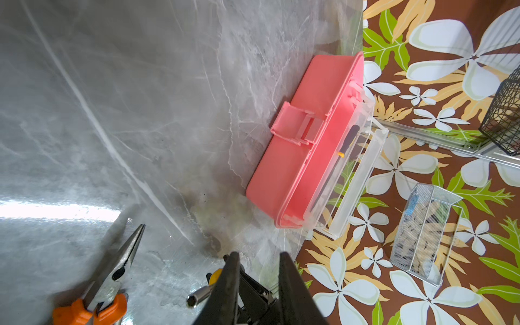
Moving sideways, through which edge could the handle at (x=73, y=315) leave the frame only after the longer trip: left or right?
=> right
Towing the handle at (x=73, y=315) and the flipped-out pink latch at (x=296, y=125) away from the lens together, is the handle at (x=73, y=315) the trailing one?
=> yes
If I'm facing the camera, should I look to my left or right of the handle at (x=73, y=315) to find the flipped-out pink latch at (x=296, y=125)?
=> left
